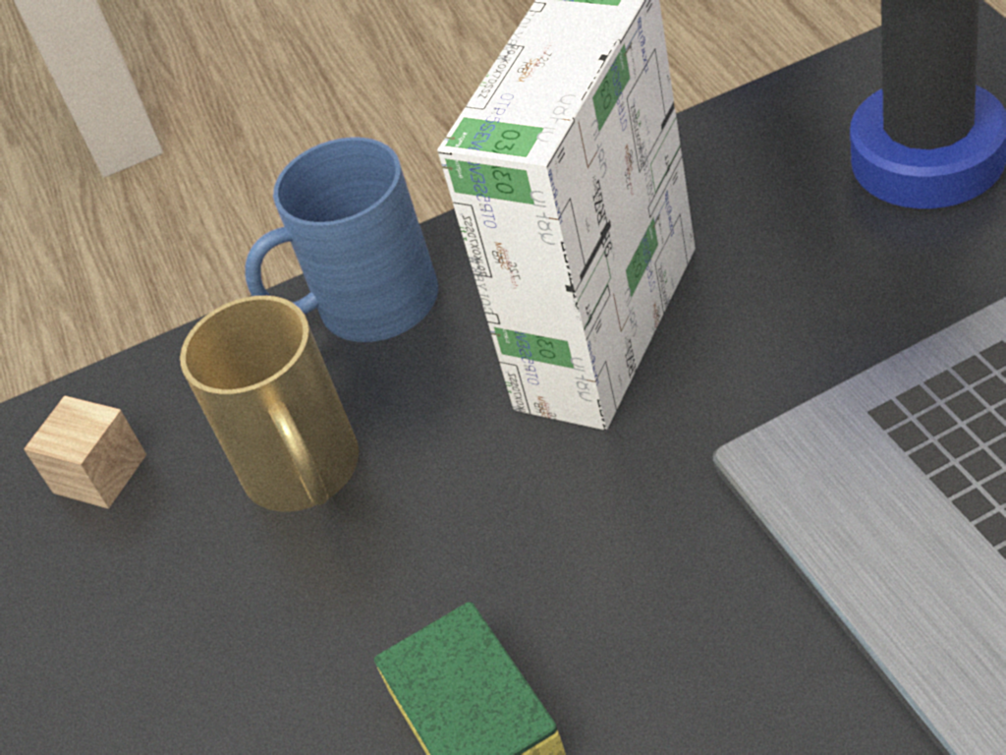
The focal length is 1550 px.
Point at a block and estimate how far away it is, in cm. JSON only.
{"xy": [85, 451], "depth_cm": 92.8}
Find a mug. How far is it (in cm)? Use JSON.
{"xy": [358, 254], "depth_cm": 95.0}
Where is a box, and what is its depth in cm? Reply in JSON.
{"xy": [573, 202], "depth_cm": 80.6}
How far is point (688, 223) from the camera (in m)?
0.981
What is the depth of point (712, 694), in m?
0.788
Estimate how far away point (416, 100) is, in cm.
245.1
